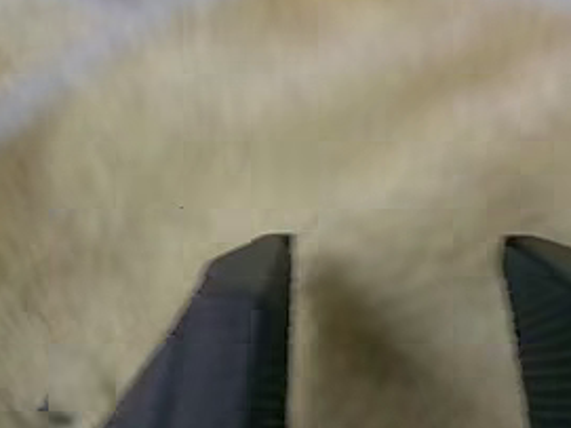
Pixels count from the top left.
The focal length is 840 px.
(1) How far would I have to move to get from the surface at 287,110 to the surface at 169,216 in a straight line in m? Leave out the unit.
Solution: 0.022
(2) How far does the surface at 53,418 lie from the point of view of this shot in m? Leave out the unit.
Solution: 0.103
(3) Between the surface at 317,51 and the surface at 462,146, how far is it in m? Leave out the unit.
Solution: 0.027
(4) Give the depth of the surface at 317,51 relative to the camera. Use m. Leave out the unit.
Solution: 0.121
